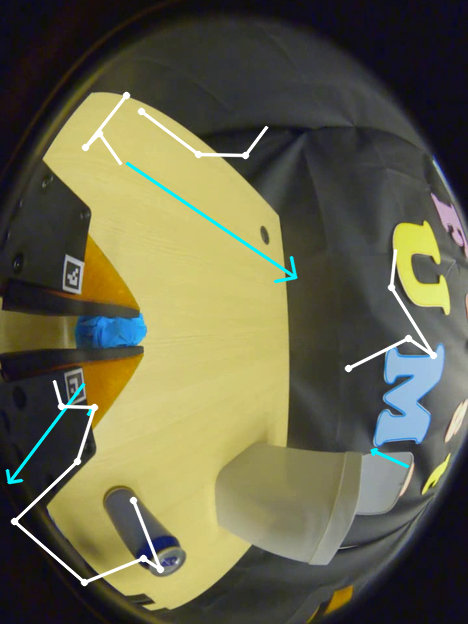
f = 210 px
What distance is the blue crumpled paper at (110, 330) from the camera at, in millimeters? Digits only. 98
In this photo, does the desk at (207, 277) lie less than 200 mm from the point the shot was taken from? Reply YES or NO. NO.
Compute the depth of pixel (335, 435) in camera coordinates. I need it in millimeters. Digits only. 517
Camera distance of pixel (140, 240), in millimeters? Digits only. 266
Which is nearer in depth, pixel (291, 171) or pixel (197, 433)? pixel (197, 433)
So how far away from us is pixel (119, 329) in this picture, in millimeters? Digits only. 105
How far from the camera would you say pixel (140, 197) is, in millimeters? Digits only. 265
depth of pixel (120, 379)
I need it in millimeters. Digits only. 95
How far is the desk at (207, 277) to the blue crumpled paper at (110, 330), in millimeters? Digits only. 303
